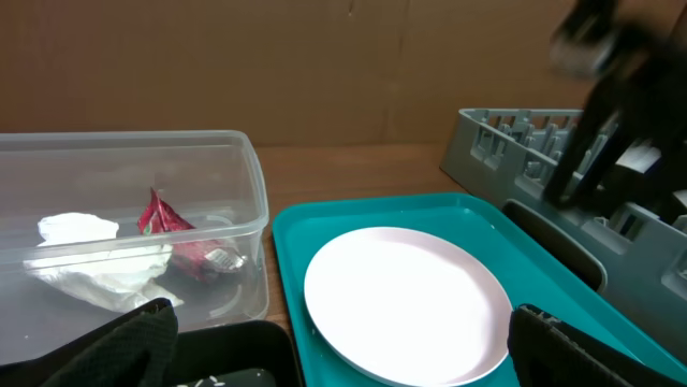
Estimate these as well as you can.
Input: How much space is there between your fingertips and the red wrapper? Measure in metres. Number only.
Output: 0.184
Input: How much space is there between your fingertips and the teal tray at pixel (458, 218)? Measure in metres. Number only.
Output: 0.402
Input: How much space is there between your fingertips and the round white plate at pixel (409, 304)? Measure in metres. Number only.
Output: 0.242
